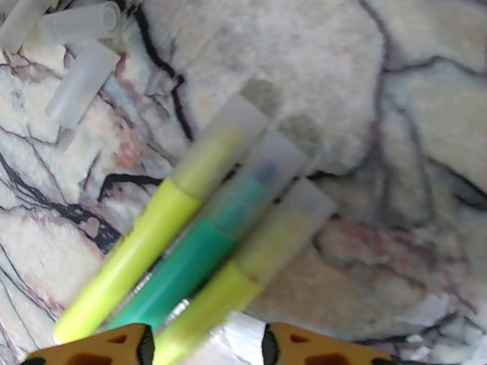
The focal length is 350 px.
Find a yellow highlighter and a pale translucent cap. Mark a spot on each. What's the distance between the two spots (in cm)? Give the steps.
Yellow highlighter: at (239, 123), depth ≈ 11.0 cm
Pale translucent cap: at (289, 226), depth ≈ 10.5 cm
Gap across the image ≈ 3.6 cm
Depth gap = 11.0 - 10.5 = 0.5 cm
Distance = √(gap across the image² + depth gap²) = √(3.6² + 0.5²) = 3.6 cm
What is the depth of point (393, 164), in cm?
10.4
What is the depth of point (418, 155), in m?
0.101
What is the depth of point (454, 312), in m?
0.091
